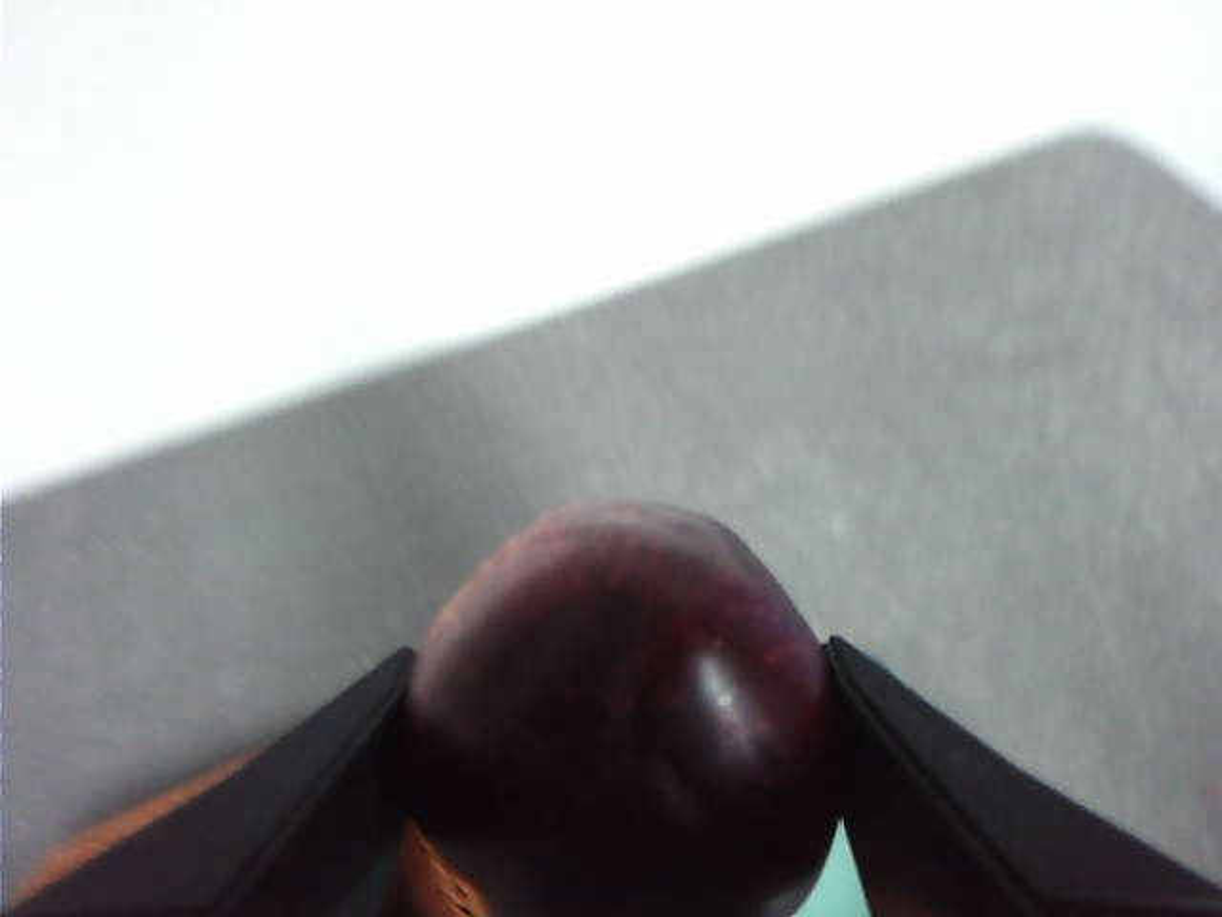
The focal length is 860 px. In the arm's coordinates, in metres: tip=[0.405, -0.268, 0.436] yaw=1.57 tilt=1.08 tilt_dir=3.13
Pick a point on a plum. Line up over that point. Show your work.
Plum: at (621, 717)
Where the gripper would land: (632, 668)
Gap right in the picture: about -0.001 m
Gap up in the picture: about -0.022 m
Picture right, in the arm's axes = (cos(yaw), sin(yaw)) = (cos(1.57), sin(1.57)) = (0.001, 1.000)
Picture up, in the arm's axes = (-sin(yaw), cos(yaw)) = (-1.000, 0.001)
Move = gap right * picture right + gap up * picture up = -0.001 * (0.001, 1.000) + (-0.022) * (-1.000, 0.001) = (0.022, -0.001) m
Goal = tip + move = (0.405, -0.268) + (0.022, -0.001) = (0.427, -0.269) m
Length of the move = sqrt(0.022^2 + (-0.001)^2) = 0.022 m
Already lined up (within 0.02 m)? 0.022 >= 0.02, so no
